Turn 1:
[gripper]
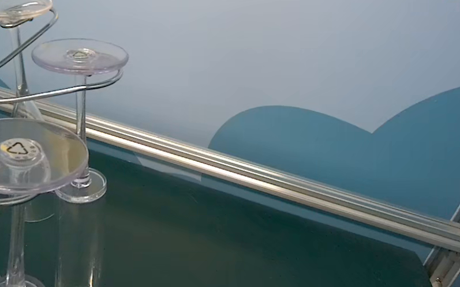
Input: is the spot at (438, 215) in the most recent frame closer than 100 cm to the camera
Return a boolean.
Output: True
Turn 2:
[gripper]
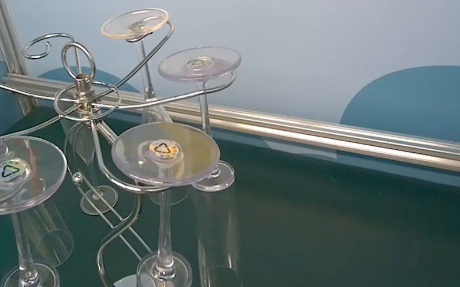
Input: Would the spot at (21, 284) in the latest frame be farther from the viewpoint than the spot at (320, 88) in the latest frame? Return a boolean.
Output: False
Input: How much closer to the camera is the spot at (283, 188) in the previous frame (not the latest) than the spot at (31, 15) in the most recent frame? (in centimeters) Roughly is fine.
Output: 14 cm
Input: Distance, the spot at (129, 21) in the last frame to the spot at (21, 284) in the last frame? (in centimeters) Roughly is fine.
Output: 25 cm
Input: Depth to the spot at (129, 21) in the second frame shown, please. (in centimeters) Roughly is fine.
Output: 39 cm
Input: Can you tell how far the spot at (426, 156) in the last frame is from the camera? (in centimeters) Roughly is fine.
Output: 67 cm
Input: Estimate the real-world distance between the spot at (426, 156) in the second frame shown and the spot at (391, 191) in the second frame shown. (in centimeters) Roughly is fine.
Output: 7 cm
